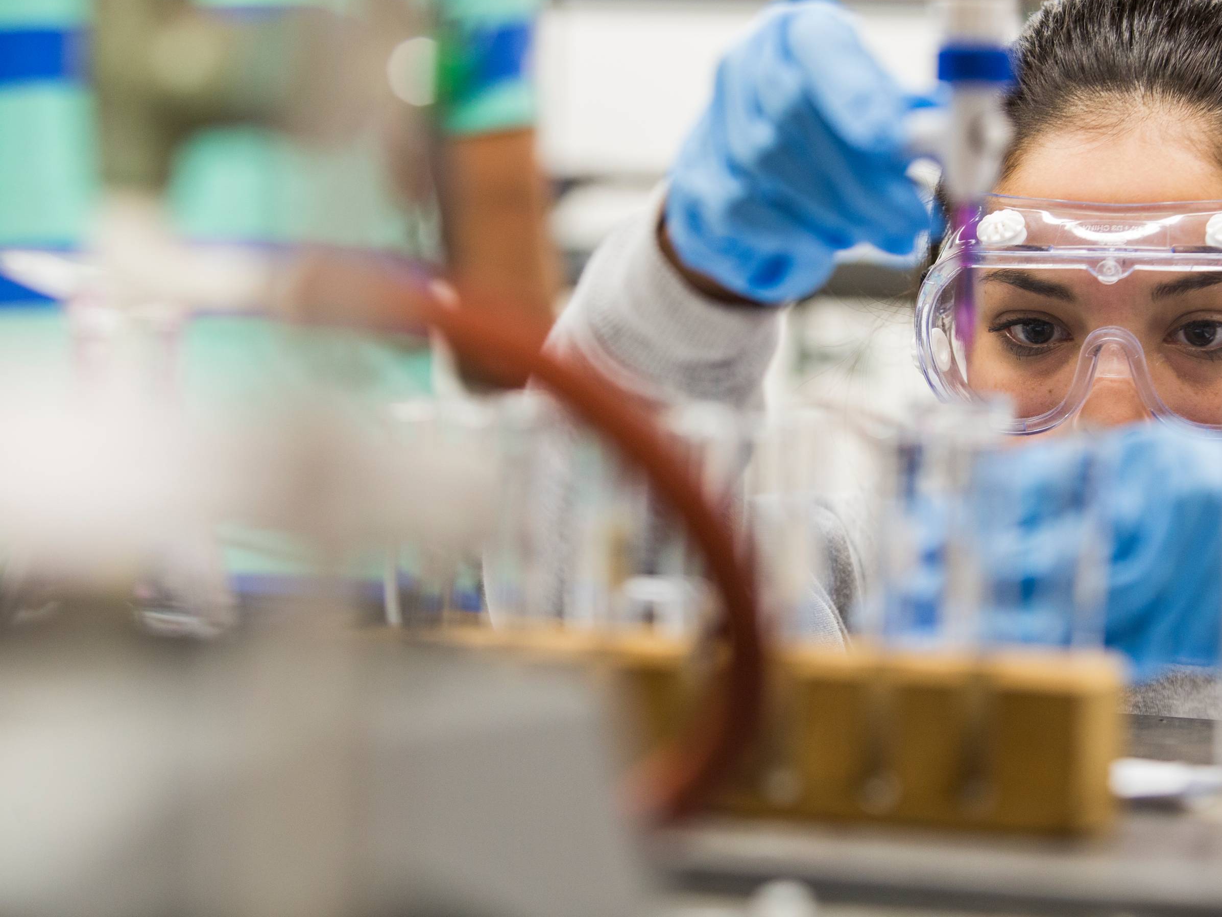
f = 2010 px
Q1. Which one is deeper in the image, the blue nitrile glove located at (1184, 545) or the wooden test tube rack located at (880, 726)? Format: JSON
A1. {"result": "blue nitrile glove"}

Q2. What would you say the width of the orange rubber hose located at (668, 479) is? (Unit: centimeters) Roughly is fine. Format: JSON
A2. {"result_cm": 1}

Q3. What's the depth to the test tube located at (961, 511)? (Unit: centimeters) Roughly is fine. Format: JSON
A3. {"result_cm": 65}

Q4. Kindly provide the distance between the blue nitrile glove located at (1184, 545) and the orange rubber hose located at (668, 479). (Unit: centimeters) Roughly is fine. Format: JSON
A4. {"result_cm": 27}

